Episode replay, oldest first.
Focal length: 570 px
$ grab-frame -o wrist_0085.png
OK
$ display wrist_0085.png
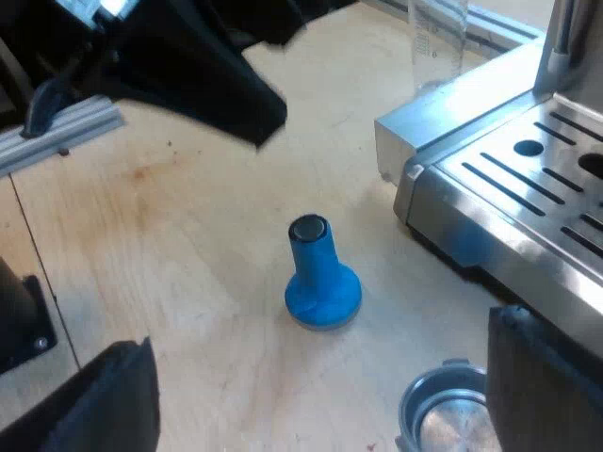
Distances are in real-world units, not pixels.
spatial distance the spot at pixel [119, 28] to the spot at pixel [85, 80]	0.022 m
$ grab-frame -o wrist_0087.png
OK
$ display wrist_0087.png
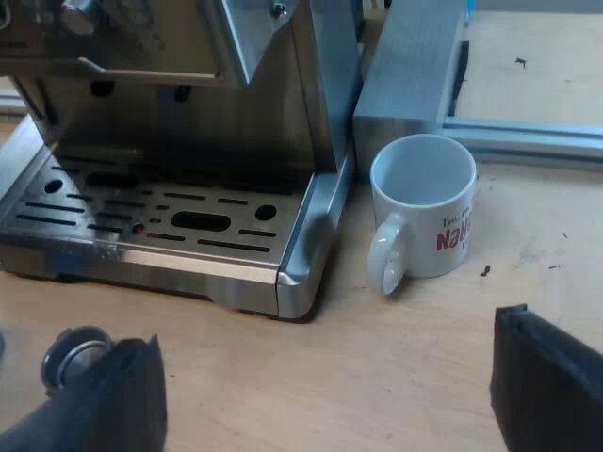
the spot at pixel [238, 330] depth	0.497 m
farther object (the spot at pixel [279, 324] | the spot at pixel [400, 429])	The spot at pixel [279, 324]
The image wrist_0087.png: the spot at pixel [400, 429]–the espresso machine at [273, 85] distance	0.286 m
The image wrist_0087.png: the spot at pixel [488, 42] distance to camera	0.696 m
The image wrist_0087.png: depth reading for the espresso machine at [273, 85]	0.471 m
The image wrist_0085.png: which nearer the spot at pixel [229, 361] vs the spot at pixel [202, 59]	The spot at pixel [202, 59]
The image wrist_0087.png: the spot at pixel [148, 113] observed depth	0.536 m
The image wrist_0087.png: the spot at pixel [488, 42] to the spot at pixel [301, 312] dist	0.430 m
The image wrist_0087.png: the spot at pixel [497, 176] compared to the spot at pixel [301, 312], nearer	The spot at pixel [301, 312]
